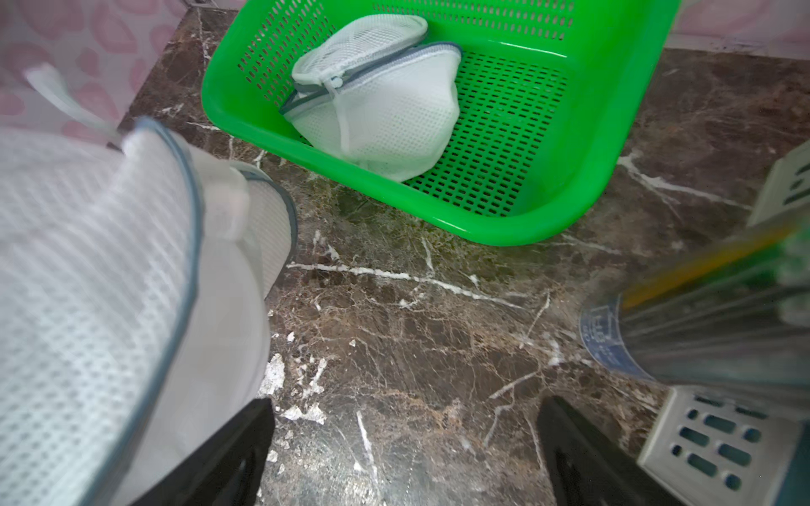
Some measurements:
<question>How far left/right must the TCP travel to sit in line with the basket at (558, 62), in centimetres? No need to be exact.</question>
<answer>16 right</answer>
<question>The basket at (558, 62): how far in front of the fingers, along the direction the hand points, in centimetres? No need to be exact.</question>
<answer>29</answer>
